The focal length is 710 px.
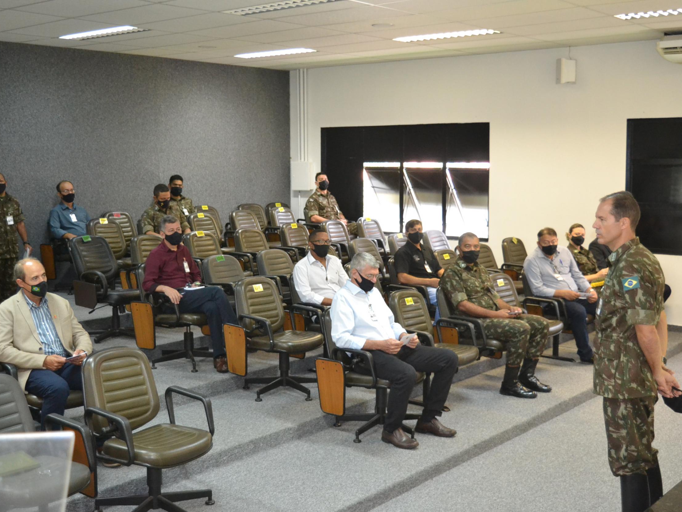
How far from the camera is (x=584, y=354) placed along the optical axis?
259 inches

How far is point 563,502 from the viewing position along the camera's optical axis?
3966 millimetres

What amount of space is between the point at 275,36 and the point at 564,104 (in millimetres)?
3534

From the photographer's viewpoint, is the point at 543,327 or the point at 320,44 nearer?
the point at 543,327

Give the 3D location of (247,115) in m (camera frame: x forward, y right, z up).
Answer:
(10.73, -1.41, 2.11)

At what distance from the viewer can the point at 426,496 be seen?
4032mm

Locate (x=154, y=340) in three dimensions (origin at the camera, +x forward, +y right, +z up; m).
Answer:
(5.67, -1.48, -0.67)

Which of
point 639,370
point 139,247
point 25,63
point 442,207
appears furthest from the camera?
point 442,207

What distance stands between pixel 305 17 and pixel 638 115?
3.98m

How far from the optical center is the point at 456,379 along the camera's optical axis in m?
6.07

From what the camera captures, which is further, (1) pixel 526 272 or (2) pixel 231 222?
(2) pixel 231 222

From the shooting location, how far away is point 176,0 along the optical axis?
18.4 ft

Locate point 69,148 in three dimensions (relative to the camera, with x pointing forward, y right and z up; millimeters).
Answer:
(8558, -3241, 1287)

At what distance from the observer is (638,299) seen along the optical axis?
3.03 meters

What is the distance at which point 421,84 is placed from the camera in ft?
32.1

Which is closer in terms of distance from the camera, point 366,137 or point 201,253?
point 201,253

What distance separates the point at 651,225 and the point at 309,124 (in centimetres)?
536

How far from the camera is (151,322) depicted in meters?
5.62

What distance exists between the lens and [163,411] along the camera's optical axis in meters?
4.82

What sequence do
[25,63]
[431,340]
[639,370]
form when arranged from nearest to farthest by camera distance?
[639,370], [431,340], [25,63]

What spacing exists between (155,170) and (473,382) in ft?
18.0

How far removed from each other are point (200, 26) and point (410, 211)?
4.44m

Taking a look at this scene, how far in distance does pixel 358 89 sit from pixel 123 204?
12.4ft
